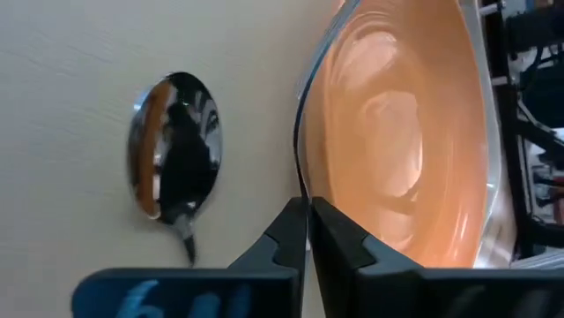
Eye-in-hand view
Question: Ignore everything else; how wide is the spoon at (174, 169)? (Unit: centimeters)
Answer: Approximately 3.4 cm.

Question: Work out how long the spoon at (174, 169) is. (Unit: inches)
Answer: Approximately 2.3 in.

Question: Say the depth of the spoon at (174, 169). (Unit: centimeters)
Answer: Approximately 10.6 cm.

